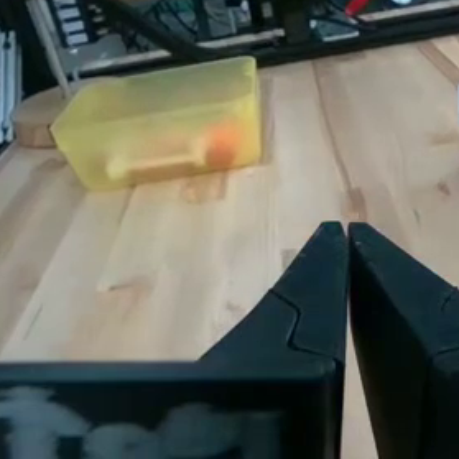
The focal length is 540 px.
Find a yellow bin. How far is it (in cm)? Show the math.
Pixel: (165, 124)
Endpoints: (57, 143), (258, 108)
Size in the image = sqrt((258 - 57)**2 + (143 - 108)**2) = 204 px
Actual size ~ 18.6 cm
Depth = focal length * actual size / size in the image = 540 * 18.6 / 204 = 49.2 cm
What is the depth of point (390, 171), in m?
0.447
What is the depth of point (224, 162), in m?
0.496
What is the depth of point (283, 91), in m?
0.659
